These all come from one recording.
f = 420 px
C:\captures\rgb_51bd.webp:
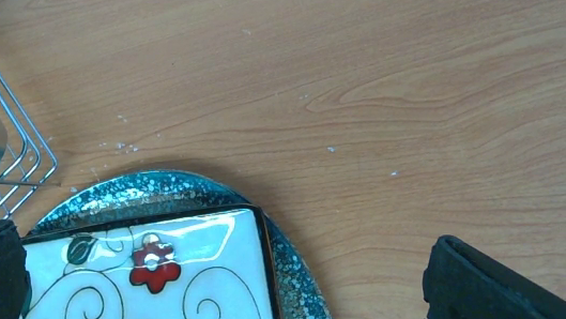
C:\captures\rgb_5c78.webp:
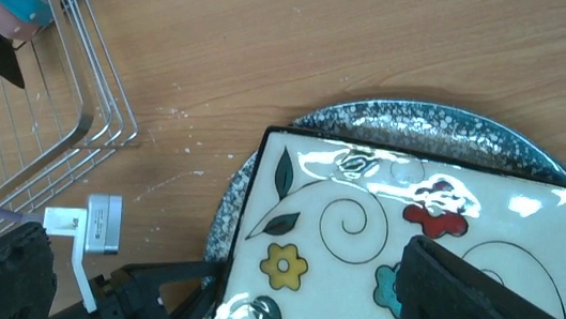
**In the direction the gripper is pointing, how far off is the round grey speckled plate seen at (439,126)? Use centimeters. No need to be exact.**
18 centimetres.

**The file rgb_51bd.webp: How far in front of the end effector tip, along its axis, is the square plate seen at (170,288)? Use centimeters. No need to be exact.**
13 centimetres.

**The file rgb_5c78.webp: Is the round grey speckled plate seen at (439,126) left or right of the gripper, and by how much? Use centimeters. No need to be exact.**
Right: 15 centimetres.

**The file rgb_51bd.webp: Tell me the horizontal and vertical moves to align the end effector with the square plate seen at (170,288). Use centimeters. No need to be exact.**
Left: 4 centimetres and down: 17 centimetres.

